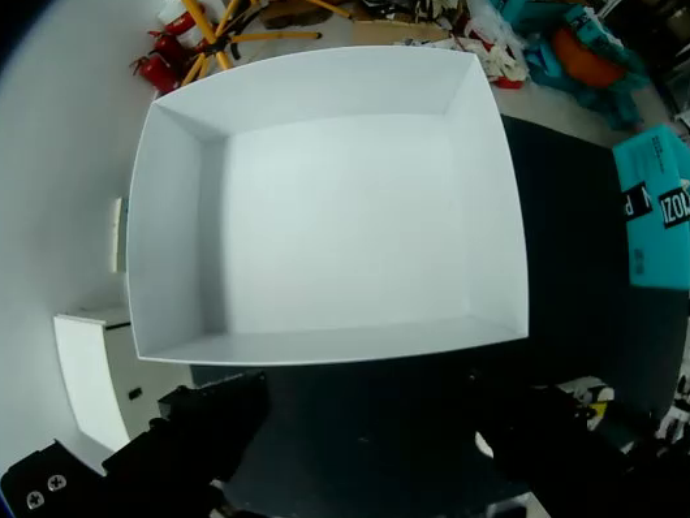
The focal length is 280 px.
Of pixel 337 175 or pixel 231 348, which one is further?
pixel 337 175

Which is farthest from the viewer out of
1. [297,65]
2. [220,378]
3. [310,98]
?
[220,378]

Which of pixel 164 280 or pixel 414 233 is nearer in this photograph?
pixel 164 280

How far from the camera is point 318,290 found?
0.34 m

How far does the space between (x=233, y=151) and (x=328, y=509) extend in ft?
1.95

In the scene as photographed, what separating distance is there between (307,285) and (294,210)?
9.9 cm

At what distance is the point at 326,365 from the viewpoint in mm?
336

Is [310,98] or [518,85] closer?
[310,98]

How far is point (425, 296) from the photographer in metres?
0.33

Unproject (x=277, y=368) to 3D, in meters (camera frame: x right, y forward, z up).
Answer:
(-0.092, 0.340, -0.145)

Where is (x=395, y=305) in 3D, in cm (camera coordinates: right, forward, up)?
(6.2, 33.4, -5.7)

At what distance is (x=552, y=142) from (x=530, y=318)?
0.30m

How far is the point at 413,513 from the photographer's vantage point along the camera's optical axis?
309 mm

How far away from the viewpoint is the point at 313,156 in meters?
0.35

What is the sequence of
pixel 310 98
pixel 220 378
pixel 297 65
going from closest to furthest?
pixel 297 65, pixel 310 98, pixel 220 378

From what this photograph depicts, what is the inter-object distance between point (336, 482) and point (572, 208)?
578 mm

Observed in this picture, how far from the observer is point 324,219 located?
0.35 m

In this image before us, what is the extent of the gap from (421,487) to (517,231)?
405 mm

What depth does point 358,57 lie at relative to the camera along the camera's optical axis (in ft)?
0.76

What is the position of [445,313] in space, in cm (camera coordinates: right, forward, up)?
(12.8, 32.9, -6.8)

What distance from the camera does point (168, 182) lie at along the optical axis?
287mm

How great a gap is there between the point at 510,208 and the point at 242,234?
1.042ft

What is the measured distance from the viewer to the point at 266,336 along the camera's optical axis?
31.8 cm
